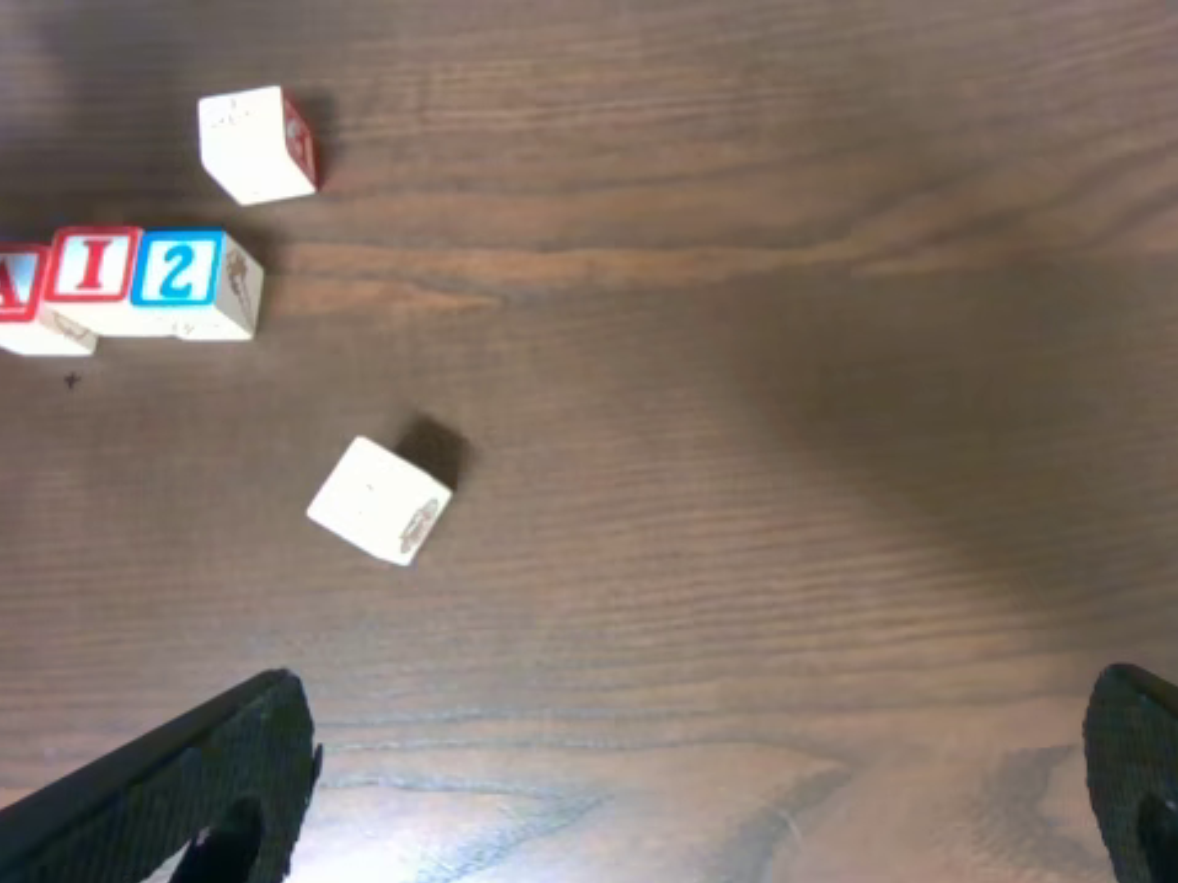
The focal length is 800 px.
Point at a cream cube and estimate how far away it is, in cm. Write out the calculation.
Position in the image: (379, 500)
Edges: (331, 473), (428, 531)
Size in the image = √((428 − 331)² + (531 − 473)²) = 113 px
Actual size ≈ 3.7 cm
Distance = focal length × actual size / size in the image = 800 × 3.7 / 113 = 26.2 cm
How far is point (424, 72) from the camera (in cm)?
33.4
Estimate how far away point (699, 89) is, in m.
0.334
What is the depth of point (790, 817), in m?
0.264
